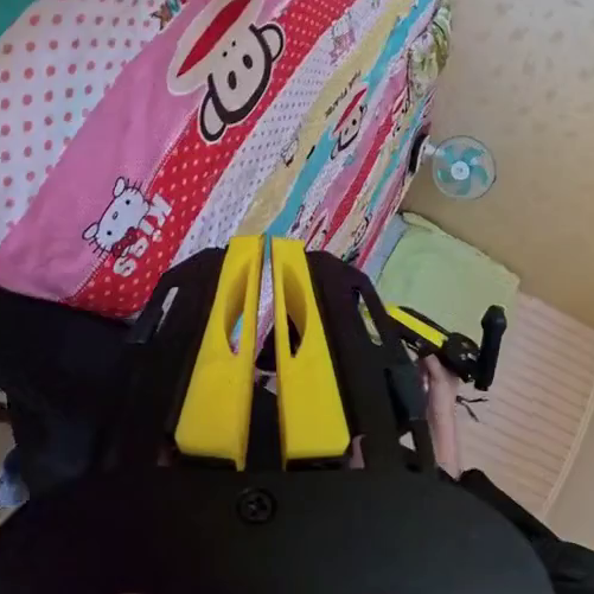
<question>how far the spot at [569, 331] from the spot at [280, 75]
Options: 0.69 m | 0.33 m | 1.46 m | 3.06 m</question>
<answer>3.06 m</answer>
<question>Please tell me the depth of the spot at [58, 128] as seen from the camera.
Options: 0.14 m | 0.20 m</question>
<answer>0.20 m</answer>
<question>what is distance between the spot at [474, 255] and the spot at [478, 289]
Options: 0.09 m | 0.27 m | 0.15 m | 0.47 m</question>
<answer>0.27 m</answer>
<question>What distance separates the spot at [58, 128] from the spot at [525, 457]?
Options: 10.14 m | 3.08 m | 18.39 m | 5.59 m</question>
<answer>3.08 m</answer>
